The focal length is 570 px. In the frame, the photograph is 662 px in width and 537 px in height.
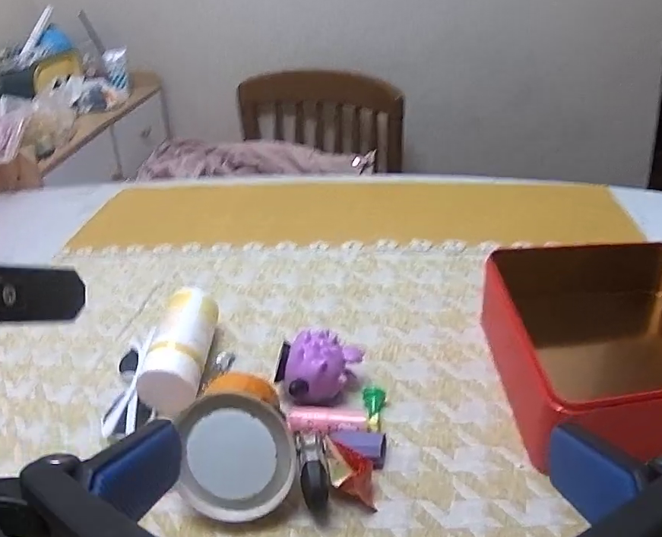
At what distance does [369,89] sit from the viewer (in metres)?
1.188

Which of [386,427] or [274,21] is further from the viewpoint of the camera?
[274,21]

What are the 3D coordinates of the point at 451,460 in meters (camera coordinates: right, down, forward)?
(0.077, 0.124, 0.344)

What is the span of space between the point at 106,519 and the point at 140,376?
12.98 inches

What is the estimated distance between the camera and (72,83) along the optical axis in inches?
45.27

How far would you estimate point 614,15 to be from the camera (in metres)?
1.171

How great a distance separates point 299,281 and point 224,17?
3.269ft

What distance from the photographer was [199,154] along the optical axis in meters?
1.203

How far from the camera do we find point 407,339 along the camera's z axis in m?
0.456

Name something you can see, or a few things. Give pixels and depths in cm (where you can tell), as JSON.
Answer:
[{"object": "round tin", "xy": [237, 456], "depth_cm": 30.9}, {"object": "purple toy", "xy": [319, 364], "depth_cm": 37.4}, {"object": "pink bar", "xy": [325, 421]}, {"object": "open red tin box", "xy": [625, 342], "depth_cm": 42.1}]

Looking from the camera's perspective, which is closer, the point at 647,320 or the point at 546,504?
the point at 546,504

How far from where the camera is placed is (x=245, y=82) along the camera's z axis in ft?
4.346

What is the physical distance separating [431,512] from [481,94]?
3.957 feet

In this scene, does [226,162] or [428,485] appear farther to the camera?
[226,162]

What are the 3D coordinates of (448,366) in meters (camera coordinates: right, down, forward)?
(0.090, 0.075, 0.425)

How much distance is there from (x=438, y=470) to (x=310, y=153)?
0.942m

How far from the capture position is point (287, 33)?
4.236 feet

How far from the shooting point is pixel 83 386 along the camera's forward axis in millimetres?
428
